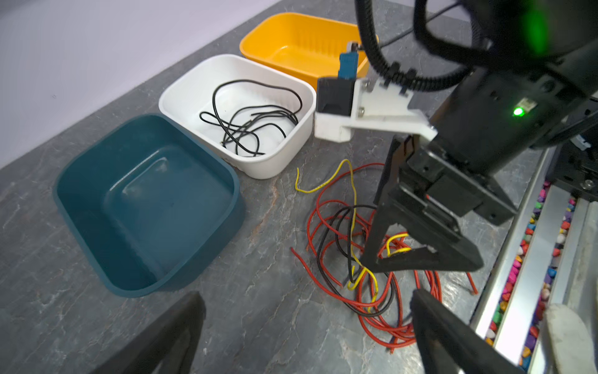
Q: what depth is the point at (375, 160) at
(1) 32.9 cm (2) 15.1 cm
A: 1
Q: Would the point at (240, 83) be farther from the viewpoint than the point at (268, 358)?
(1) Yes (2) No
A: 1
Q: I'd like to know how much farther the point at (320, 145) is than the point at (451, 284) from where the camera is.
(1) 41.4 cm (2) 21.6 cm (3) 5.9 cm (4) 11.2 cm
A: 4
